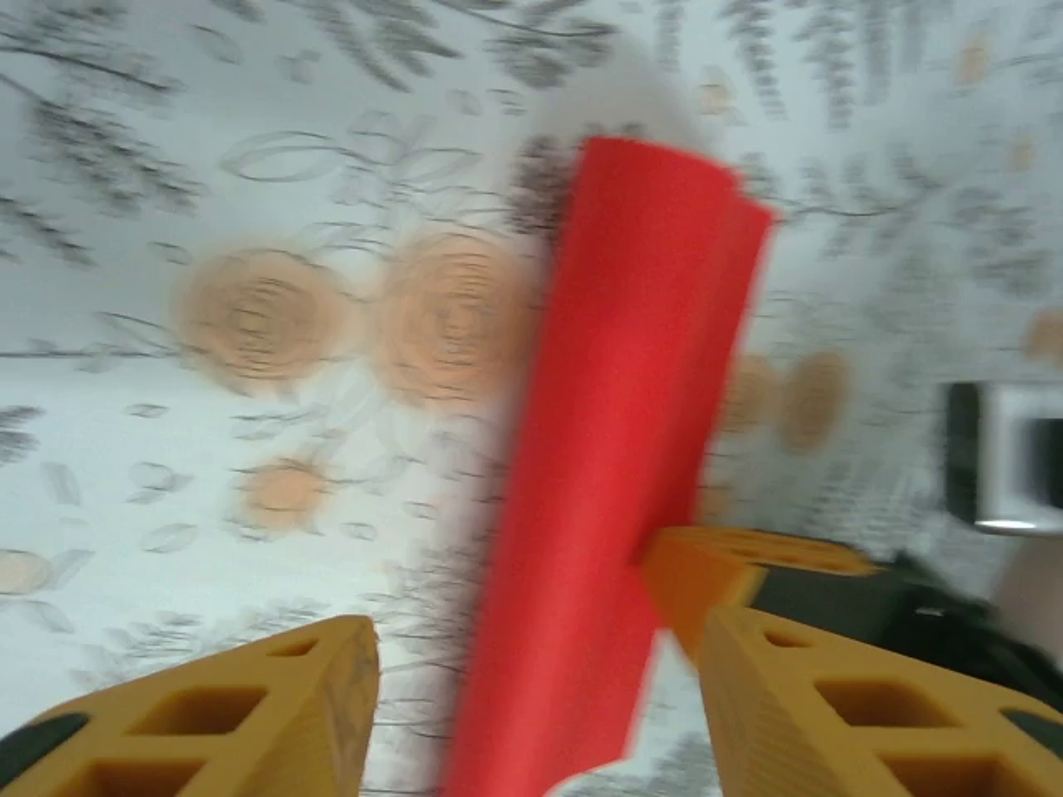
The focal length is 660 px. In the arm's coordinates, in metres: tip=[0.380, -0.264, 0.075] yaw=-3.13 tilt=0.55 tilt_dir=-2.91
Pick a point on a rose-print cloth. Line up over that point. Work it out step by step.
Rose-print cloth: pixel (283, 208)
Going straight down, the gripper lands at: (379, 468)
Offset right in the image ≈ -0.013 m
Offset up in the image ≈ 0.059 m
Image right, in the arm's axes = (cos(yaw), sin(yaw)) = (cos(-3.13), sin(-3.13)) = (-1.000, -0.012)
Image up, in the arm's axes = (-sin(yaw), cos(yaw)) = (0.012, -1.000)
Move = offset right × image right + offset up × image up = -0.013 × (-1.000, -0.012) + 0.059 × (0.012, -1.000) = (0.014, -0.059) m
New position = tip + move = (0.380, -0.264) + (0.014, -0.059) = (0.394, -0.323) m
Length of the move = √(0.014² + (-0.059)²) = 0.061 m
Already lined up (within 0.02 m)? 0.061 ≥ 0.02, so no
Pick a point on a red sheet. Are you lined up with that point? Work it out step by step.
Red sheet: pixel (661, 236)
Going straight down, the gripper lands at: (379, 468)
Offset right in the image ≈ 0.061 m
Offset up in the image ≈ 0.050 m
Image right, in the arm's axes = (cos(yaw), sin(yaw)) = (cos(-3.13), sin(-3.13)) = (-1.000, -0.012)
Image up, in the arm's axes = (-sin(yaw), cos(yaw)) = (0.012, -1.000)
Move = offset right × image right + offset up × image up = 0.061 × (-1.000, -0.012) + 0.050 × (0.012, -1.000) = (-0.060, -0.051) m
New position = tip + move = (0.380, -0.264) + (-0.060, -0.051) = (0.320, -0.315) m
Length of the move = √((-0.060)² + (-0.051)²) = 0.079 m
Lined up (within 0.02 m)? 0.079 ≥ 0.02, so no
